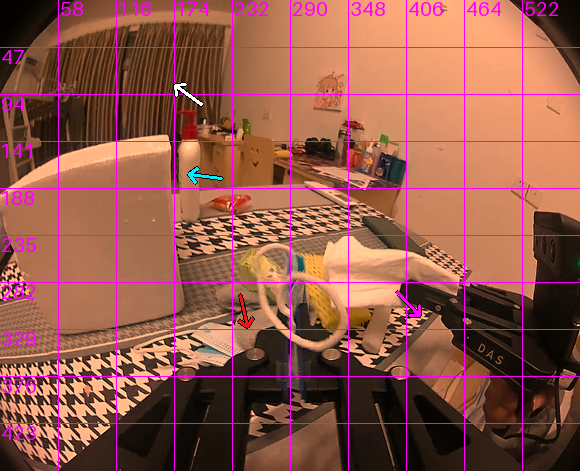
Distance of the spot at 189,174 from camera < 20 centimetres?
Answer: No
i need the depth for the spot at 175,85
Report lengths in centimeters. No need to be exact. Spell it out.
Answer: Two hundred forty-three centimetres
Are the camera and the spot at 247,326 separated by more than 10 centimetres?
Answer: Yes
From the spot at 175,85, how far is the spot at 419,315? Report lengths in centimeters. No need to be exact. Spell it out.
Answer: Four hundred two centimetres
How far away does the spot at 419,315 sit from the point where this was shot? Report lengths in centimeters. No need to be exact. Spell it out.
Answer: Twenty-six centimetres
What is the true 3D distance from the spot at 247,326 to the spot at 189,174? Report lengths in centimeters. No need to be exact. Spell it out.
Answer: Twenty-seven centimetres
